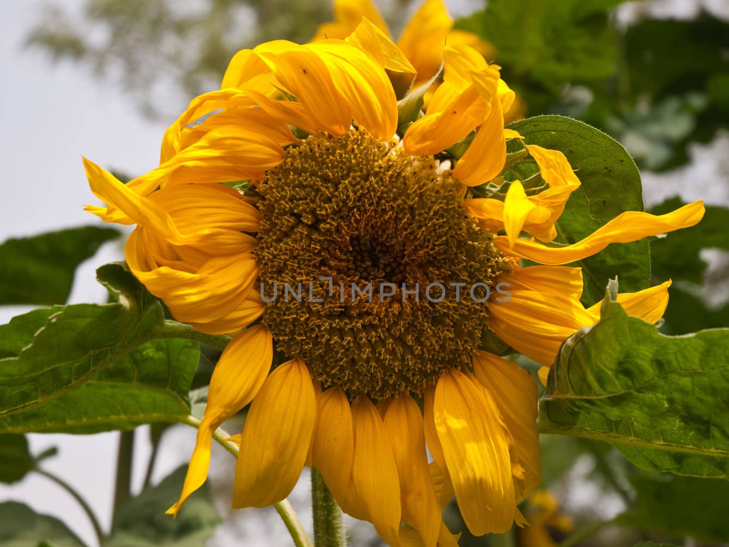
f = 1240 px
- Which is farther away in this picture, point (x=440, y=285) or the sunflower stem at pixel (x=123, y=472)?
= sunflower stem at pixel (x=123, y=472)
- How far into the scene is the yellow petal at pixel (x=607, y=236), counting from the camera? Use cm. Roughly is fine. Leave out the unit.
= 49
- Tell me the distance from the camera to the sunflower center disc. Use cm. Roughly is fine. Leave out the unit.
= 52
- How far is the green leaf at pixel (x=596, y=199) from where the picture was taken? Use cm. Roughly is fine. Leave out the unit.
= 53
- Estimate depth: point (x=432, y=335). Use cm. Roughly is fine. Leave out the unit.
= 50
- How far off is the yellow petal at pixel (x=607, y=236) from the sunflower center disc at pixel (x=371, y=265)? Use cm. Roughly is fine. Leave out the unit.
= 10
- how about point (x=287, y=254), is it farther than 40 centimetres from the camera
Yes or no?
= Yes
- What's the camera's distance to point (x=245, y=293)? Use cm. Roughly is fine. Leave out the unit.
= 50
